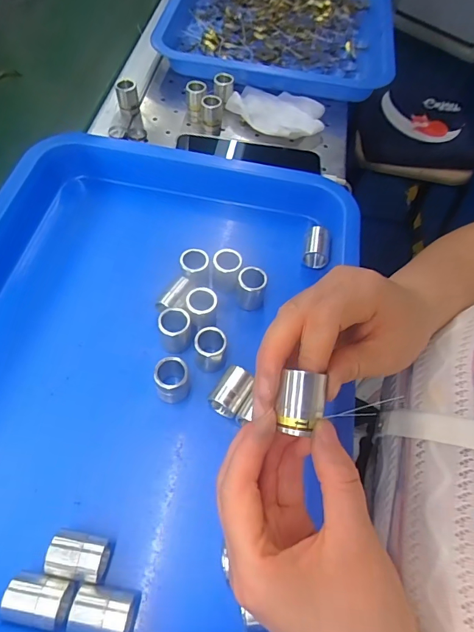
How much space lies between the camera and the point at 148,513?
0.852 feet

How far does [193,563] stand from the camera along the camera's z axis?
0.822ft

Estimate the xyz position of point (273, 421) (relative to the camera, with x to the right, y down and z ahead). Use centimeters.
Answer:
(1.8, 5.0, 19.6)

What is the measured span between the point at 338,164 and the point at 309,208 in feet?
0.36

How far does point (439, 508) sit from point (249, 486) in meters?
0.11

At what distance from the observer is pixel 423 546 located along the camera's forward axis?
0.22 m

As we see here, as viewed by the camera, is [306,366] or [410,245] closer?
[306,366]

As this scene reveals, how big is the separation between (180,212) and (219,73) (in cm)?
22.0

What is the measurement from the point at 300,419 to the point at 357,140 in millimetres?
915

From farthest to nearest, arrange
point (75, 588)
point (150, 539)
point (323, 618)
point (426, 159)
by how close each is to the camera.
1. point (426, 159)
2. point (150, 539)
3. point (75, 588)
4. point (323, 618)

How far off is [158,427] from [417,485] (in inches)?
6.59

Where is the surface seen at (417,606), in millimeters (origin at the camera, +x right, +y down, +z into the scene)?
(91, 147, 209)

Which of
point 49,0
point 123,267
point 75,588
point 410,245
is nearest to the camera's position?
point 75,588

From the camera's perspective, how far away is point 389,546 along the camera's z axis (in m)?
0.23

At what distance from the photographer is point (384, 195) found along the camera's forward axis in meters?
1.42

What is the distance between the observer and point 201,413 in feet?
0.97

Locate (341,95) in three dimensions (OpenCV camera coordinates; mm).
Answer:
(132, -279, 520)

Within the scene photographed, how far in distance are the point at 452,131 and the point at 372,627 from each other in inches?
44.67

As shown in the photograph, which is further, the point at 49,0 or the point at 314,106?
the point at 49,0

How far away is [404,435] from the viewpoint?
257 mm

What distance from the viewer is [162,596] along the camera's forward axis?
0.24 metres

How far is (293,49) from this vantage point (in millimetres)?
555

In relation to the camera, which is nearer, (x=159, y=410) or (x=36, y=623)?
(x=36, y=623)
